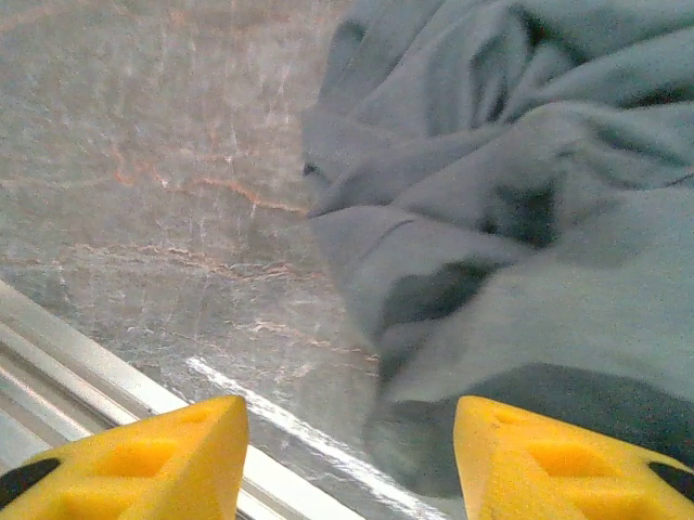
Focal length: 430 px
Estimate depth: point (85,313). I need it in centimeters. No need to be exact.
23 centimetres
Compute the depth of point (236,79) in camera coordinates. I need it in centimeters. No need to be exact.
24 centimetres
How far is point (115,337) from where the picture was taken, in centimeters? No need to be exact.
23 centimetres
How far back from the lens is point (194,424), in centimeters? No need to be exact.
8 centimetres
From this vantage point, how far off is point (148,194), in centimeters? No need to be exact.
24 centimetres
